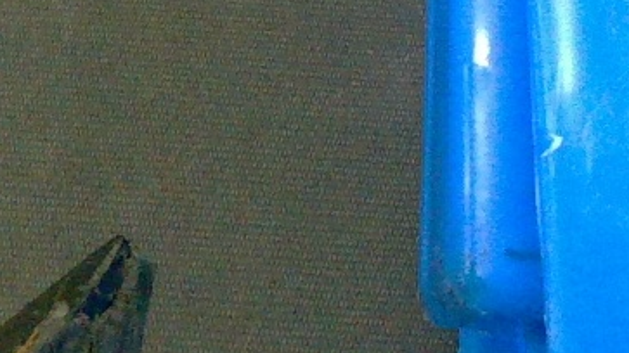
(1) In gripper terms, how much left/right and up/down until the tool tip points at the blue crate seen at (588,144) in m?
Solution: 0.013 to the right, then 0.032 up
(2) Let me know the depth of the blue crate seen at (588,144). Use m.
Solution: 0.070
